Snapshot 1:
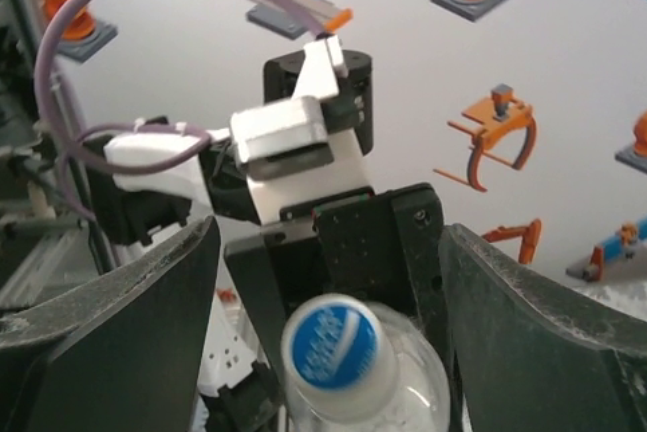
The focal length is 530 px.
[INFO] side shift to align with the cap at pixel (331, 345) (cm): 0.1 to the right
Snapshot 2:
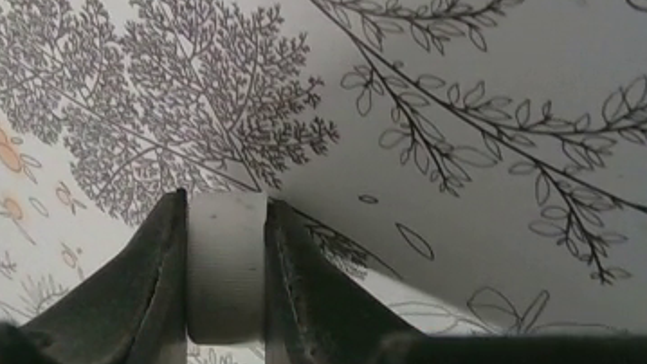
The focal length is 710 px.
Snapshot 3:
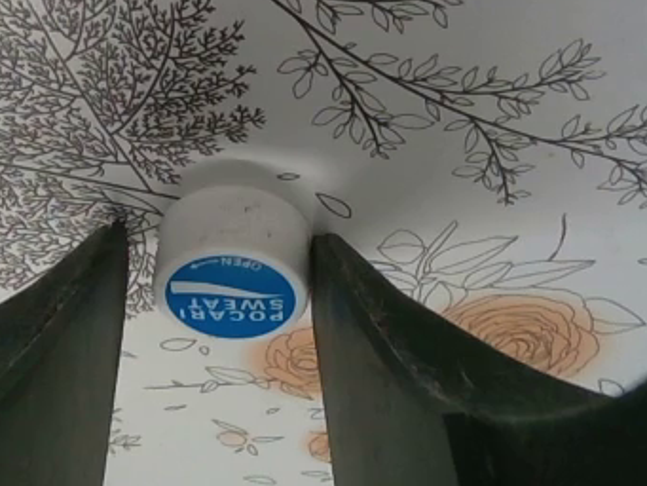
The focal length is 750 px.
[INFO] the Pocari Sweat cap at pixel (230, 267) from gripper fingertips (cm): 1.6
